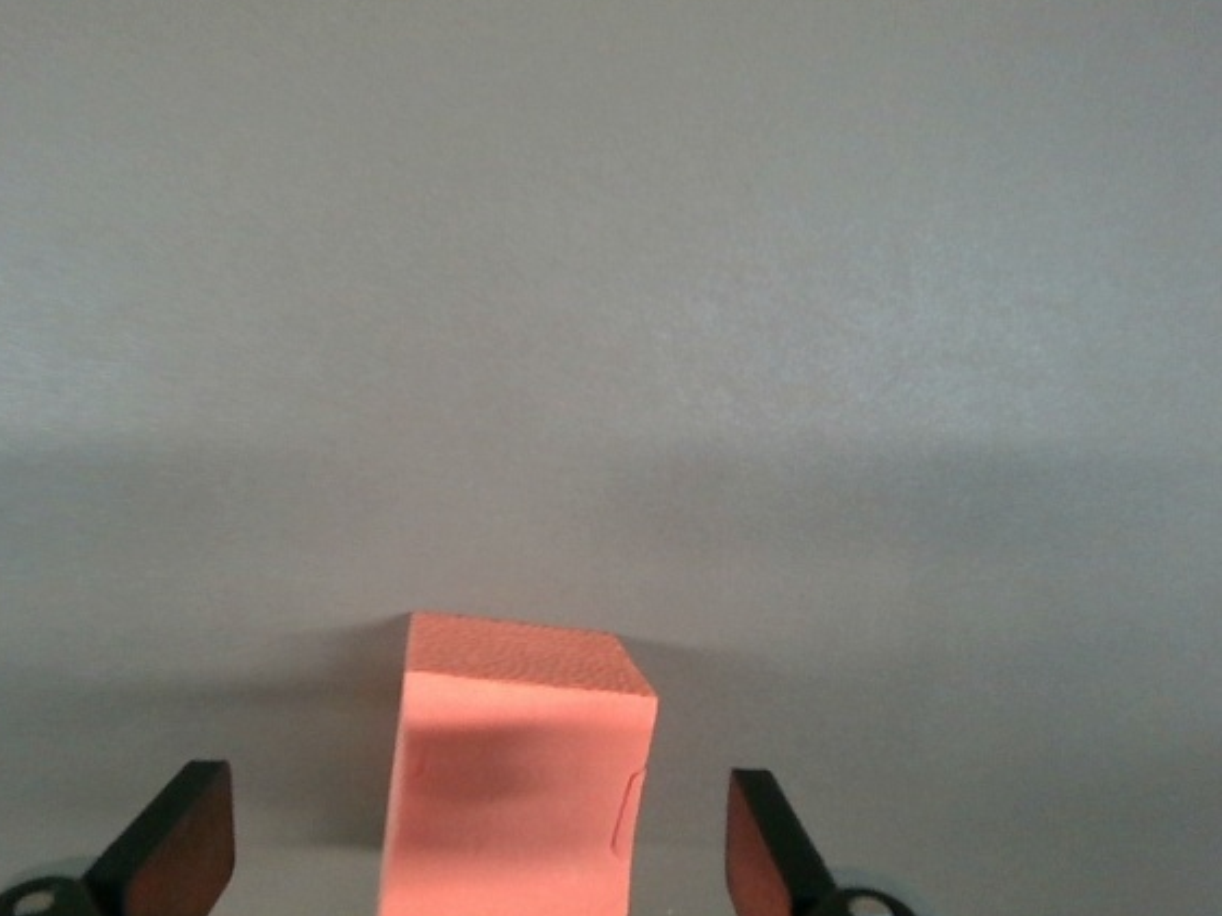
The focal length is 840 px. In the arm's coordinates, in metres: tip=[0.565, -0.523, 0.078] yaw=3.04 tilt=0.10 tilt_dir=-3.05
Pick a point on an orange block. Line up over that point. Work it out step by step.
Orange block: at (524, 732)
Going straight down, the gripper lands at: (477, 771)
Offset right in the picture ≈ 0.011 m
Offset up in the picture ≈ 0.008 m
Picture right, in the arm's axes = (cos(yaw), sin(yaw)) = (cos(3.04), sin(3.04)) = (-0.995, 0.101)
Picture up, in the arm's axes = (-sin(yaw), cos(yaw)) = (-0.101, -0.995)
Move = offset right × picture right + offset up × picture up = 0.011 × (-0.995, 0.101) + 0.008 × (-0.101, -0.995) = (-0.012, -0.007) m
New position = tip + move = (0.565, -0.523) + (-0.012, -0.007) = (0.553, -0.530) m
Length of the move = √((-0.012)² + (-0.007)²) = 0.014 m
Lined up before the move (within 0.02 m)? 0.014 < 0.02, so yes
